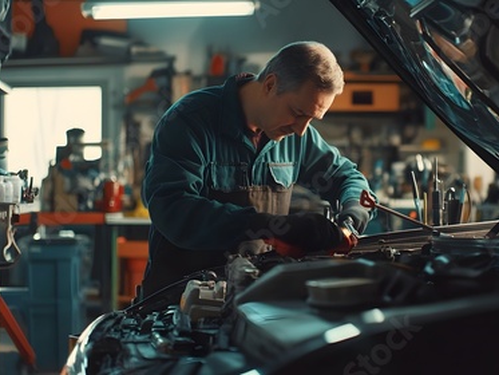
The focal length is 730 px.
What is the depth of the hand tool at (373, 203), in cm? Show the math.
Edge pixels: (361, 192), (435, 233)
Physical size across the view ≈ 19.7 cm
Size in pixels = √((435 - 361)² + (233 - 192)²) = 85 px
Distance from the camera = focal length · physical size / size in pixels = 730 · 19.7 / 85 = 169.2 cm
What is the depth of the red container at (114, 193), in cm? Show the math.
Edge pixels: (111, 179), (110, 212)
Physical size across the view ≈ 22.3 cm
Size in pixels = √((111 - 110)² + (212 - 179)²) = 33 px
Distance from the camera = focal length · physical size / size in pixels = 730 · 22.3 / 33 = 493.3 cm
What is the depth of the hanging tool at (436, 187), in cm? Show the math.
Edge pixels: (435, 157), (435, 226)
Physical size across the view ≈ 18.2 cm
Size in pixels = 226 - 157 = 69 px
Distance from the camera = focal length · physical size / size in pixels = 730 · 18.2 / 69 = 192.6 cm
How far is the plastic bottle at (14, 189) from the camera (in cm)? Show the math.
Edge pixels: (13, 175), (13, 203)
Physical size across the view ≈ 11.0 cm
Size in pixels = 203 - 175 = 28 px
Distance from the camera = focal length · physical size / size in pixels = 730 · 11.0 / 28 = 286.8 cm
